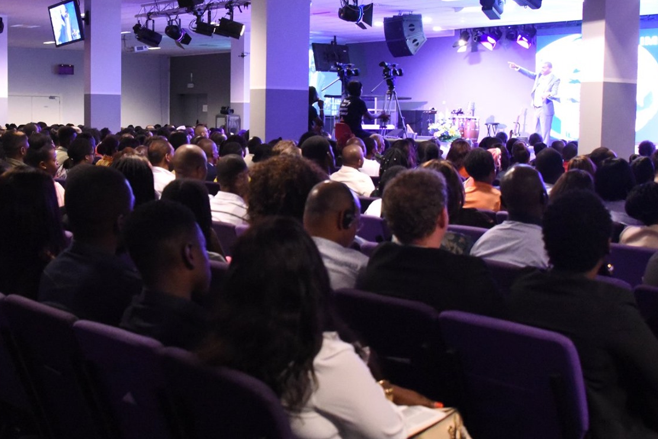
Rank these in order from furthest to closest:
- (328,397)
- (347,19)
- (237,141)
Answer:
(347,19), (237,141), (328,397)

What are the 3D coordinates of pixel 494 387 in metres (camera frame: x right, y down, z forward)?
(0.48, 0.48, 2.55)

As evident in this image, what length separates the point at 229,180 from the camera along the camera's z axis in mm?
5493

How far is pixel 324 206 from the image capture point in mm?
3353

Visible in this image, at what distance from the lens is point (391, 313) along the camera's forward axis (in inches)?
108

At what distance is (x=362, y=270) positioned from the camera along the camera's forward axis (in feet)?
11.0

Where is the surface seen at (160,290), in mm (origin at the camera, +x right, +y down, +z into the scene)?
(-502, 212, 2584)

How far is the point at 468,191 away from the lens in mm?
5955

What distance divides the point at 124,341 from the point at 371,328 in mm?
910

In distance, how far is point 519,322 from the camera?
2.68 metres

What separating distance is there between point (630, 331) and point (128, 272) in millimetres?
1679

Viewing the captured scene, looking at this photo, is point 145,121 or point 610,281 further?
point 145,121

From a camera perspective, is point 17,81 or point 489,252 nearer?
point 489,252

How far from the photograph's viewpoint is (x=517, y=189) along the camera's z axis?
399cm

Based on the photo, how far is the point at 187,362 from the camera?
2.01 m

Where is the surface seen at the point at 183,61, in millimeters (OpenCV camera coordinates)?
(-5110, -5554, 30548)

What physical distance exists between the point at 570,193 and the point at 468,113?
68.4ft

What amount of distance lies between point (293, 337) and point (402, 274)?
1.09 meters

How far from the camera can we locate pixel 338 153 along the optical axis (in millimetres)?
9573

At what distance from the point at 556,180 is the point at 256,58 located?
655 centimetres

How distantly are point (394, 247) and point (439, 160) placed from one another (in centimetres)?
298

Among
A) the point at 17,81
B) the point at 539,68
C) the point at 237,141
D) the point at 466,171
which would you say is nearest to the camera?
the point at 466,171

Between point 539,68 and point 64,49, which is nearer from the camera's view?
point 539,68
